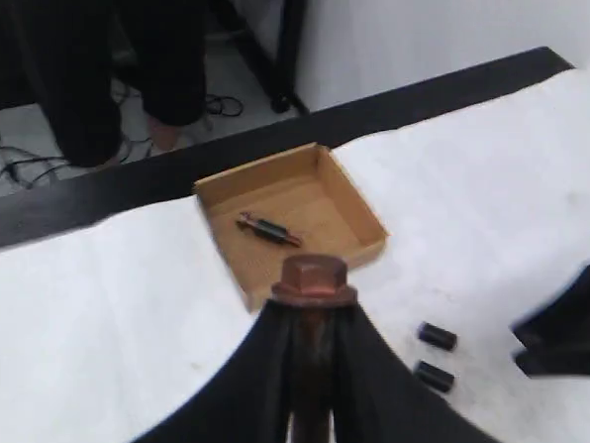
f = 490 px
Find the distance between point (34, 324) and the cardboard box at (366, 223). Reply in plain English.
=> The Euclidean distance from point (34, 324) to the cardboard box at (366, 223) measures 338 millimeters.
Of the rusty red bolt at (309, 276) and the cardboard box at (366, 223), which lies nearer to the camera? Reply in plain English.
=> Between the rusty red bolt at (309, 276) and the cardboard box at (366, 223), the one more in the foreground is the rusty red bolt.
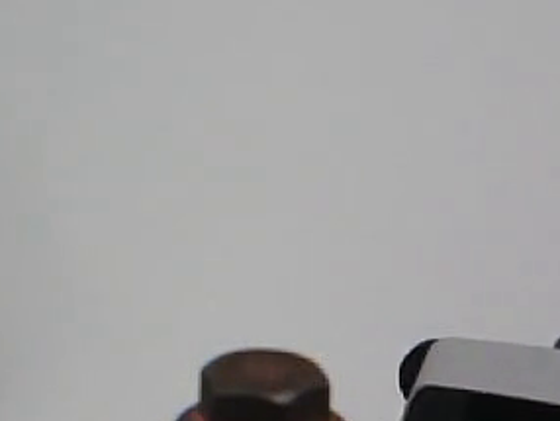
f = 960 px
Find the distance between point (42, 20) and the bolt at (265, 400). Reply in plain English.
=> The Euclidean distance from point (42, 20) to the bolt at (265, 400) measures 647 millimeters.
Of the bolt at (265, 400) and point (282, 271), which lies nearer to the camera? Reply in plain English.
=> Between the bolt at (265, 400) and point (282, 271), the one more in the foreground is the bolt at (265, 400).
